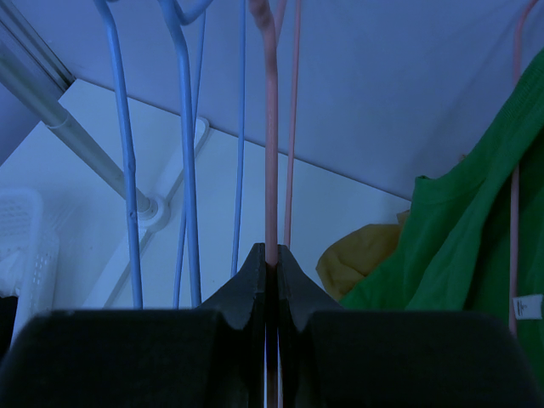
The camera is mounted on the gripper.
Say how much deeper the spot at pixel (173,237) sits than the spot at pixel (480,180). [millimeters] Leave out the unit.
280

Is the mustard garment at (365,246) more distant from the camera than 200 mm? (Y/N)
Y

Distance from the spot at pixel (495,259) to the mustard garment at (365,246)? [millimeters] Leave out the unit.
295

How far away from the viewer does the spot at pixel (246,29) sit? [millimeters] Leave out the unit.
365

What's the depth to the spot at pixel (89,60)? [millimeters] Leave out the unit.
585

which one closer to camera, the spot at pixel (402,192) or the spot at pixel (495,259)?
spot at pixel (495,259)

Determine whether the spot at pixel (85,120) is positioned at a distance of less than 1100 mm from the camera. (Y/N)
Y

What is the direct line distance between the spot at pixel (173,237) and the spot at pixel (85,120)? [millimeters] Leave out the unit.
306

